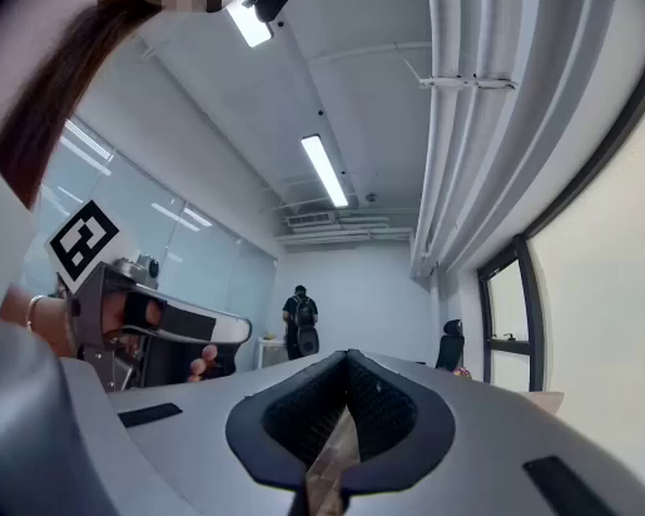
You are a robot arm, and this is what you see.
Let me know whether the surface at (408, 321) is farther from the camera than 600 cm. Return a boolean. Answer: False
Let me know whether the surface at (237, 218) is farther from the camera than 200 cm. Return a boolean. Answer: True
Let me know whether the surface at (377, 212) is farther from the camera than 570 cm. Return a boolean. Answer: False
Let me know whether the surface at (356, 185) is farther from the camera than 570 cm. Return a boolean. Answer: False
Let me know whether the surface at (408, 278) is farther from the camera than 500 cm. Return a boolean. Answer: False
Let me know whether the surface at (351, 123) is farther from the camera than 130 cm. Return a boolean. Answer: True
